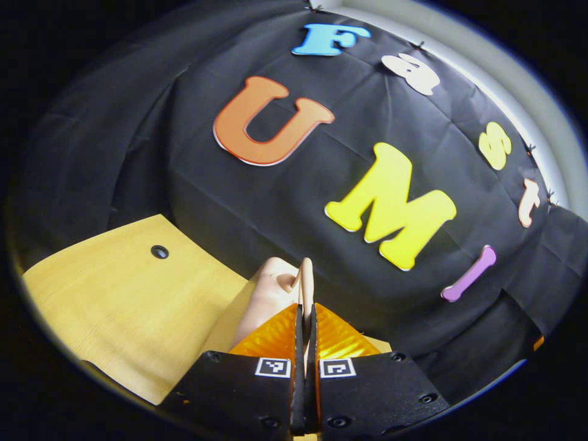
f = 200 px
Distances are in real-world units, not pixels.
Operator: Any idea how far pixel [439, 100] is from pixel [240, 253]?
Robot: 34.2 inches
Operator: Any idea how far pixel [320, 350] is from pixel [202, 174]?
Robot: 21.5 inches
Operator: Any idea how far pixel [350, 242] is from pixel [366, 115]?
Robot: 15.9 inches
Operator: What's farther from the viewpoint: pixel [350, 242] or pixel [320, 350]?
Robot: pixel [350, 242]
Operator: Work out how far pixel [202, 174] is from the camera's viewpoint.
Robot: 19.4 inches
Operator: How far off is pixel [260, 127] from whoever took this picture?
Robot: 18.0 inches
